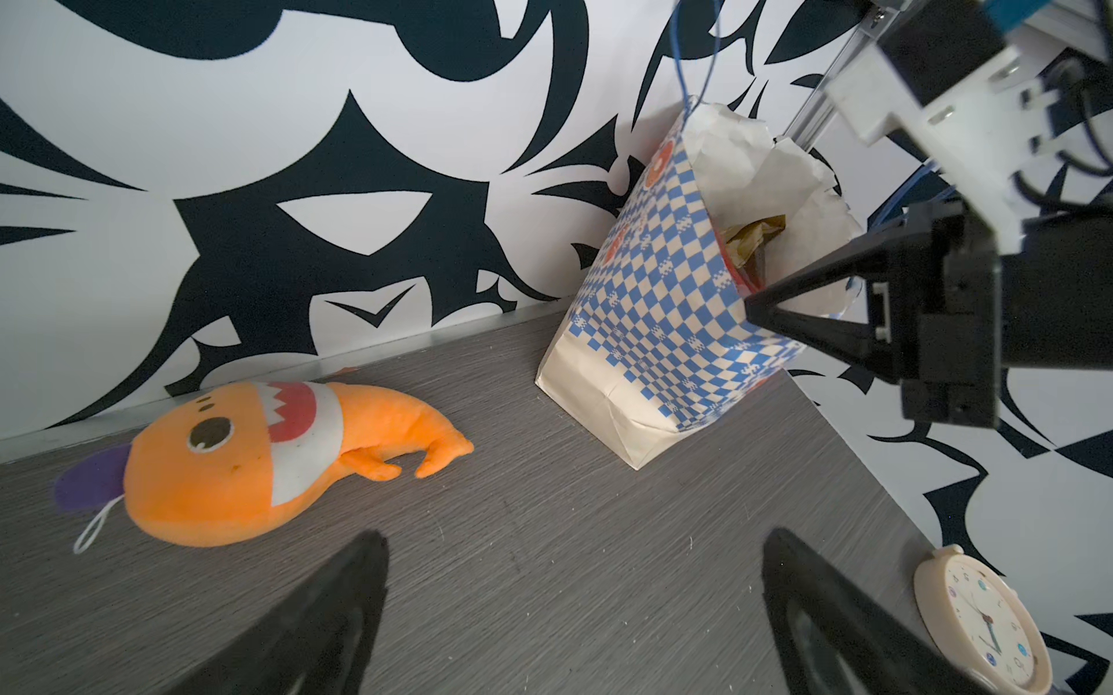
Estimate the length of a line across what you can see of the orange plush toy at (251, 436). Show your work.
True size ≈ 10.0 cm
Edge pixels: (233, 384), (282, 523)
Size in the image = sqrt((282 - 233)^2 + (523 - 384)^2) = 147 px
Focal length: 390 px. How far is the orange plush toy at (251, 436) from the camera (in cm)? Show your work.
Distance from the camera = focal length * true size / size in the image = 390 * 10.0 / 147 = 26.5 cm
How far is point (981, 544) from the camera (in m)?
0.54
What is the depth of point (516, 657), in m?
0.32
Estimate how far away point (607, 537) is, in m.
0.39
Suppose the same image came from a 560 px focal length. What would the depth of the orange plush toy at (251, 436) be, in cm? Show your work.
Distance from the camera = focal length * true size / size in the image = 560 * 10.0 / 147 = 38.1 cm
